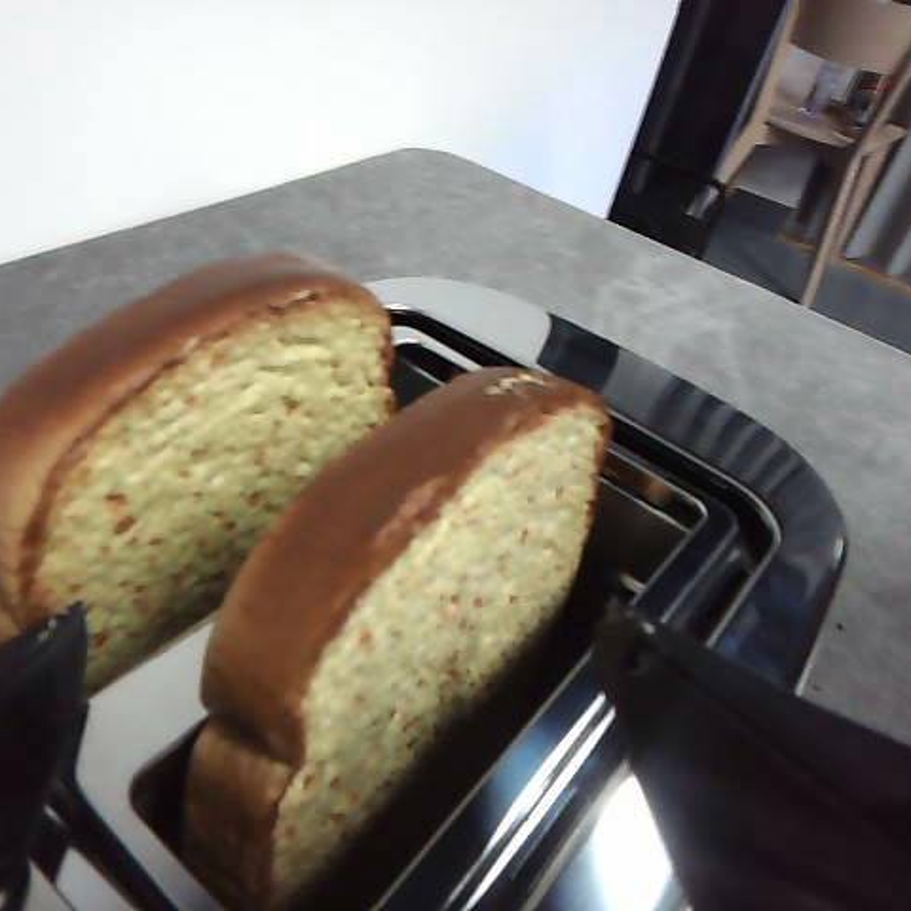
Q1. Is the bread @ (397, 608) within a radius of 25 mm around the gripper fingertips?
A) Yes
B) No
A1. A)

